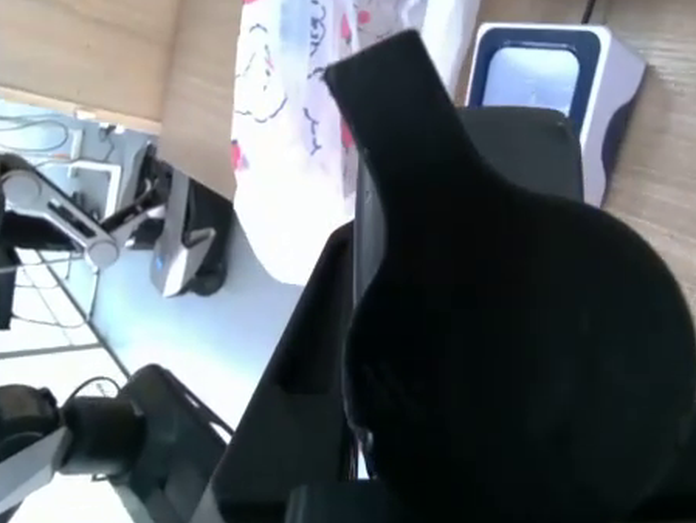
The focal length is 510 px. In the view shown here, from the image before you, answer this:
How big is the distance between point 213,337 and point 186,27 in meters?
1.580

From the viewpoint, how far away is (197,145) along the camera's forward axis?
70.4 cm

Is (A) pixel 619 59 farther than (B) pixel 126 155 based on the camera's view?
No

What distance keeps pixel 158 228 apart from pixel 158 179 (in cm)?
19.4

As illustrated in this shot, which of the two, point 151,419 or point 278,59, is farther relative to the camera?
point 151,419

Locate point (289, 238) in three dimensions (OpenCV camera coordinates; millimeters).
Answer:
(-50, -20, 445)

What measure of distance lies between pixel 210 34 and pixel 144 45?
5.06 inches

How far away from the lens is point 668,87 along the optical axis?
297 millimetres

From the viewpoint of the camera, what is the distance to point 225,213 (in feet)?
6.670

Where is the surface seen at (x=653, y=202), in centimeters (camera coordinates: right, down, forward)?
(19.0, -3.7, 29.9)

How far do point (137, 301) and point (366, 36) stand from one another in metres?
2.509

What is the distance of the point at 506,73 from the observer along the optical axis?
0.312 metres

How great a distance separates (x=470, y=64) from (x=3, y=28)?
1.990 ft

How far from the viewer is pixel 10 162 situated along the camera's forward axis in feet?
5.502

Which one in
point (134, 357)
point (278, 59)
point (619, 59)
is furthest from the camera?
point (134, 357)

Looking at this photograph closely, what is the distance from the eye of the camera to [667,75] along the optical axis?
11.74 inches

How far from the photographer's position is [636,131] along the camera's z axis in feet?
1.016

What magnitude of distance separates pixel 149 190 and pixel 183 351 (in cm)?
72.6

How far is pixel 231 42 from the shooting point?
65.6 centimetres

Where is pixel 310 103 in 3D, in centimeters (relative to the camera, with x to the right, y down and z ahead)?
(-3.3, -14.2, 46.3)

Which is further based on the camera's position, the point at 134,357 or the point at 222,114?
the point at 134,357

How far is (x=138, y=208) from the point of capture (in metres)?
2.001

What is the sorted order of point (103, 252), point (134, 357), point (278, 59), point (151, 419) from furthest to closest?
point (134, 357) > point (103, 252) > point (151, 419) > point (278, 59)
